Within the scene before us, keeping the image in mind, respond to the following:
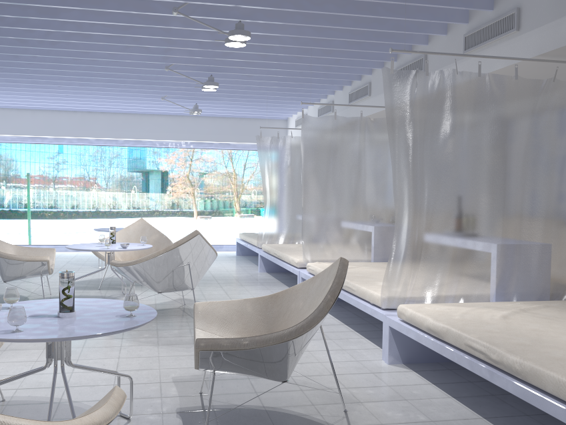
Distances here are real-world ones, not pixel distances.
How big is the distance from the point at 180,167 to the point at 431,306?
9.38 m

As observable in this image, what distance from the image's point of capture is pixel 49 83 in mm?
7715

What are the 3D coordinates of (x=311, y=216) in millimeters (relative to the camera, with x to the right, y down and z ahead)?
(287, 41, 5958)

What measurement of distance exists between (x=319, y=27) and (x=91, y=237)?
8.21 meters

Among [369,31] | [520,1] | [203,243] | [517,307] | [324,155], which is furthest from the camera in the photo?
[324,155]

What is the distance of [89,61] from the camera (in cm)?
649

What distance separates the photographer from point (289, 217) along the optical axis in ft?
26.7

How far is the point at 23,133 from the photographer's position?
9.96m

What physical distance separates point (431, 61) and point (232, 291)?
3.10m

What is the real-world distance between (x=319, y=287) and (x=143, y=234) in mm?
4424

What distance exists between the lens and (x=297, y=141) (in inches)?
322

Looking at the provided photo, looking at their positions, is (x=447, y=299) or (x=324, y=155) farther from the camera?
(x=324, y=155)

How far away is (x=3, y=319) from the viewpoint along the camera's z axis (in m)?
2.36

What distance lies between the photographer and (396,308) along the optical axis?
3816 mm

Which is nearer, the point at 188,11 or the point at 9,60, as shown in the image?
the point at 188,11

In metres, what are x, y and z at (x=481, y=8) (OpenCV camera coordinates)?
(1.47, -1.51, 4.45)

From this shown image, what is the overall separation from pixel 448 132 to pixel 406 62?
94.0 inches

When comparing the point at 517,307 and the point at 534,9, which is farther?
the point at 534,9

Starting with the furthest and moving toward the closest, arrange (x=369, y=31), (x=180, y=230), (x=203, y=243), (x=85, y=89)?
(x=180, y=230) → (x=85, y=89) → (x=369, y=31) → (x=203, y=243)

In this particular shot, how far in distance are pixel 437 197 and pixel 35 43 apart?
13.7 feet

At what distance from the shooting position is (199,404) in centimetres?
294

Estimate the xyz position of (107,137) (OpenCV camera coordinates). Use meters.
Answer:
(-3.08, -1.31, 10.27)

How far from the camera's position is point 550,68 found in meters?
4.35
